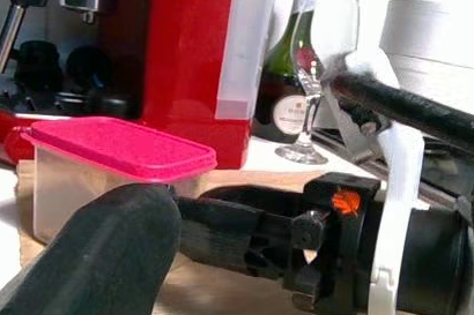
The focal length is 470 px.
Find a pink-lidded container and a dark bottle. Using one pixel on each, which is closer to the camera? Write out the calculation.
Pink-lidded container: pixel (89, 155), depth ≈ 24.1 cm
Dark bottle: pixel (281, 102), depth ≈ 59.9 cm
Comparison: 24.1 < 59.9
Closer to the camera: pink-lidded container
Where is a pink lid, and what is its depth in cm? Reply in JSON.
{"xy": [142, 154], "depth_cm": 24.9}
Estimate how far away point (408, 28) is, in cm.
60.2
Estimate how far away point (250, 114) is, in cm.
47.5
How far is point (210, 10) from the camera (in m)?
0.411
